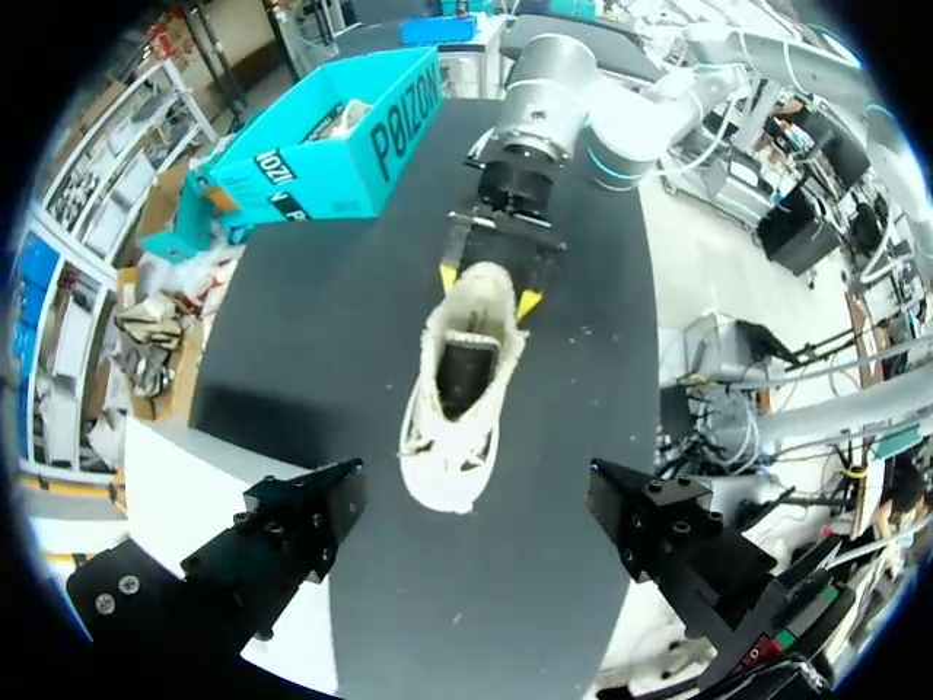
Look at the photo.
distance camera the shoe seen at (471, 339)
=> In this image, the depth of the shoe seen at (471, 339) is roughly 26.3 centimeters.
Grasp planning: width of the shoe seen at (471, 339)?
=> Measured across, the shoe seen at (471, 339) comes to 7.3 centimeters.
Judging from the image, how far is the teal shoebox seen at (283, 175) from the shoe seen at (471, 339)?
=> In the real scene, the teal shoebox seen at (283, 175) and the shoe seen at (471, 339) are separated by 36.7 centimeters, point to point.
